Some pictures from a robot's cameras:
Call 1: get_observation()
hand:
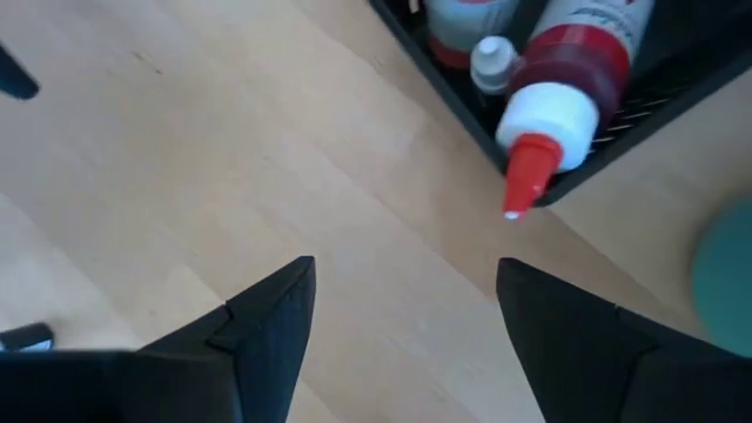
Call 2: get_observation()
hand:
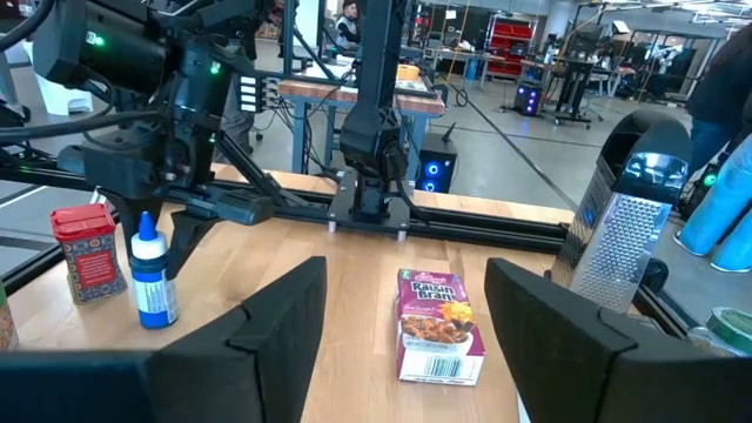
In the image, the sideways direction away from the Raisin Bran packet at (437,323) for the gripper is left.
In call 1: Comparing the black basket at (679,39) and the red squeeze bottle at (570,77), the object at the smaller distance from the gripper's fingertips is the red squeeze bottle.
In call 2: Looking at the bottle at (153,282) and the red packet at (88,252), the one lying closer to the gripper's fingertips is the bottle.
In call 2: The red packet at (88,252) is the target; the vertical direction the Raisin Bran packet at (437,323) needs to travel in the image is up.
